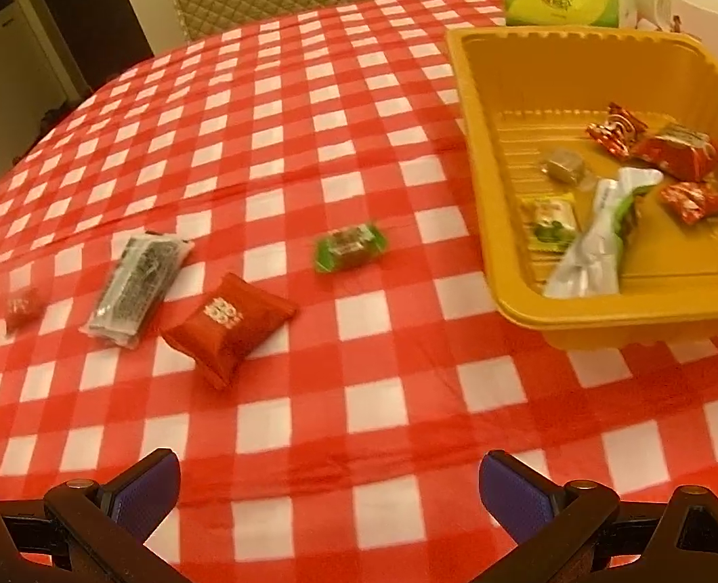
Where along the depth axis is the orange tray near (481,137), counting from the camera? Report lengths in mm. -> 247
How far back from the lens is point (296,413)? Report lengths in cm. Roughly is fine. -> 24
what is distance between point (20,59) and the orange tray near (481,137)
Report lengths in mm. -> 3112
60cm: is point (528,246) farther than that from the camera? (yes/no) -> No.
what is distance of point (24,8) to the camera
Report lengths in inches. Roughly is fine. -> 88
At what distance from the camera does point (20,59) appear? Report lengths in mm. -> 2239
